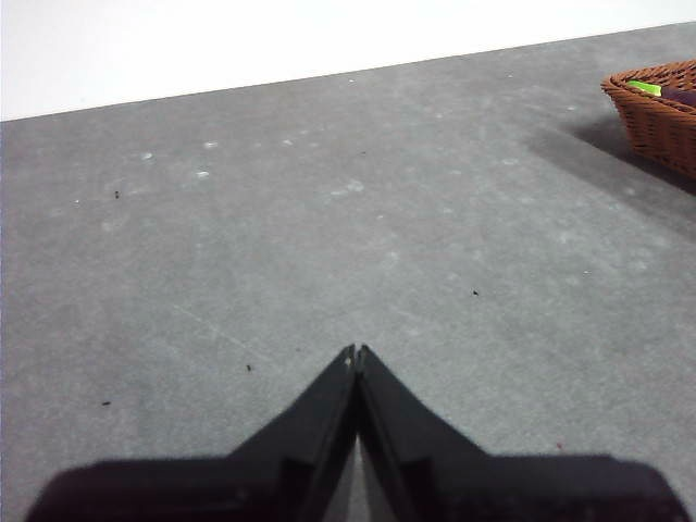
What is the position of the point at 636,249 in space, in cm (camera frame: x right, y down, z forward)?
(19.4, -0.9, 34.5)

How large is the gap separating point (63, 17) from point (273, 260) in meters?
0.477

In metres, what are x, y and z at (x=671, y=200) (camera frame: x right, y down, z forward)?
(0.252, -0.049, 0.397)

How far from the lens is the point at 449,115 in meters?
0.576

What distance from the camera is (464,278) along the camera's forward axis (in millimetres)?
327

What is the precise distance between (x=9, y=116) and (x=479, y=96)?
59.8 cm

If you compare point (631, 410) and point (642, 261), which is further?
point (642, 261)

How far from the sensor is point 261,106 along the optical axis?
63.3cm

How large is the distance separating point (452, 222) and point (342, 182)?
0.118 m

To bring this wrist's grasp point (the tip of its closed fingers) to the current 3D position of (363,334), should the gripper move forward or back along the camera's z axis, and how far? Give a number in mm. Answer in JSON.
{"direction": "forward", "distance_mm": 156}

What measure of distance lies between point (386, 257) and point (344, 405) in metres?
0.251

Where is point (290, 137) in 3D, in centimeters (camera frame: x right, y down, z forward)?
(-7.2, -13.7, 54.3)

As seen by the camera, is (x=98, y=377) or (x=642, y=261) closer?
(x=98, y=377)

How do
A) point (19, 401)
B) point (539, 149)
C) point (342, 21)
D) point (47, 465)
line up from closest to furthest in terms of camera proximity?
1. point (47, 465)
2. point (19, 401)
3. point (539, 149)
4. point (342, 21)

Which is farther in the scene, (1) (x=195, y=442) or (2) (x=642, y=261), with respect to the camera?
(2) (x=642, y=261)

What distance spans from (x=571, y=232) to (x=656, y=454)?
0.184 meters

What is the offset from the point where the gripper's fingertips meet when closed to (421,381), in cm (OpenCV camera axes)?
(3.4, 3.6, 12.5)

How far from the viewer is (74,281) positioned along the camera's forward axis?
34.2cm

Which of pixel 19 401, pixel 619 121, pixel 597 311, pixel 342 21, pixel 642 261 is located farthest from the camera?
pixel 342 21

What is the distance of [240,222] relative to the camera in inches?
15.69

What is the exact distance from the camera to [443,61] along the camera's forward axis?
761mm

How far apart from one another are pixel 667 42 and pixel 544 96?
360 millimetres

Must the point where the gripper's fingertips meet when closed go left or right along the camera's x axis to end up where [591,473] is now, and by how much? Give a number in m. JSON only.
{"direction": "right", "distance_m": 0.026}

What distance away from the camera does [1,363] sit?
0.281 m

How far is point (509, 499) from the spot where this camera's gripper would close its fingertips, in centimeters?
8.2

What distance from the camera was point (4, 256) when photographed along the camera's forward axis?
1.219ft

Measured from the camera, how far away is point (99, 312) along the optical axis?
31.4cm
